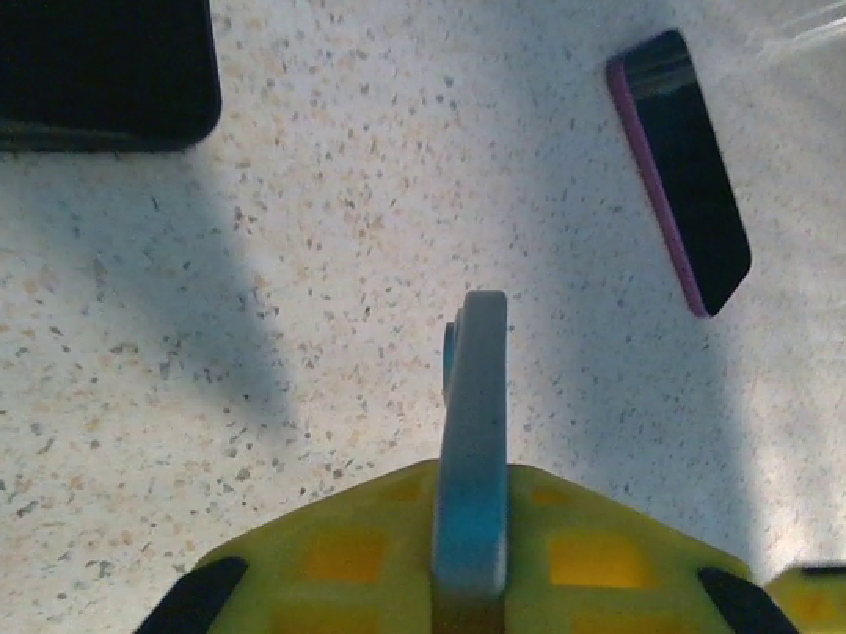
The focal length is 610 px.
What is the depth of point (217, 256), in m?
0.166
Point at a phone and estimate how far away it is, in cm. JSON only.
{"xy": [652, 80], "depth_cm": 30.5}
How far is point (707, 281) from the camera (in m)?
0.328
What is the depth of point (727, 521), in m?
0.333
